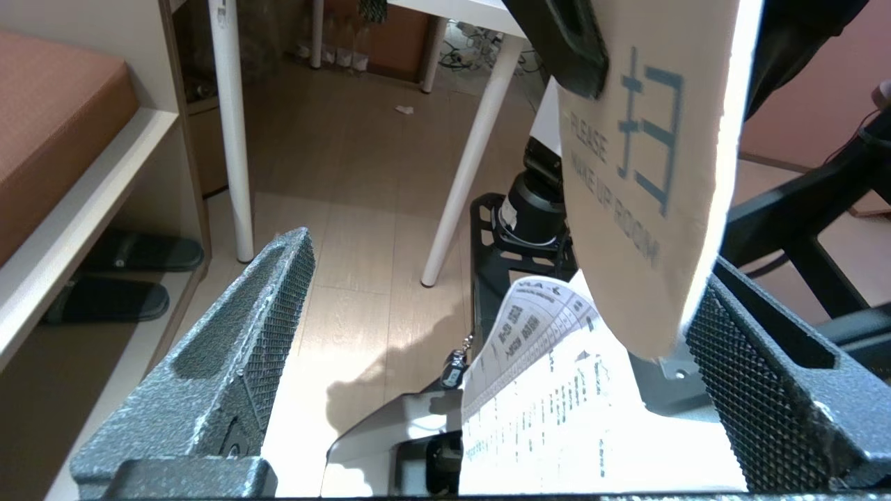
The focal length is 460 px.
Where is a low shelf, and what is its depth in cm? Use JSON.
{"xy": [83, 209], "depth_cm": 59.6}
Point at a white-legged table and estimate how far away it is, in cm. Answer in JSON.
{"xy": [480, 131], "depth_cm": 88.3}
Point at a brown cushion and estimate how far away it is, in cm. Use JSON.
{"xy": [56, 118], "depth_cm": 57.8}
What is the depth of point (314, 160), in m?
1.43
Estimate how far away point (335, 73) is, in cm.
178.2
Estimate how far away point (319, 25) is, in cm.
168.0
